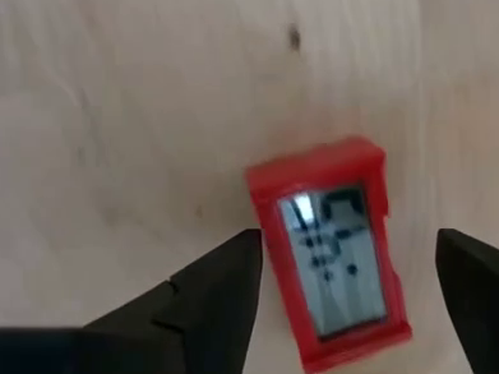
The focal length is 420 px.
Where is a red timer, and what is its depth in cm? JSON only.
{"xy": [319, 187], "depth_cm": 10.5}
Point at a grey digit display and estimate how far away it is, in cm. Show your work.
Position in the image: (324, 215)
Edge pixels: (298, 269), (374, 248)
Size in pixels = sqrt((374 - 298)**2 + (269 - 248)**2) = 79 px
True size ~ 2.2 cm
Distance = focal length * true size / size in pixels = 420 * 2.2 / 79 = 11.7 cm
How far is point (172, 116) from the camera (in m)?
0.11
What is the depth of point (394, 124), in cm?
12.2
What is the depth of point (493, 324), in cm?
7.9
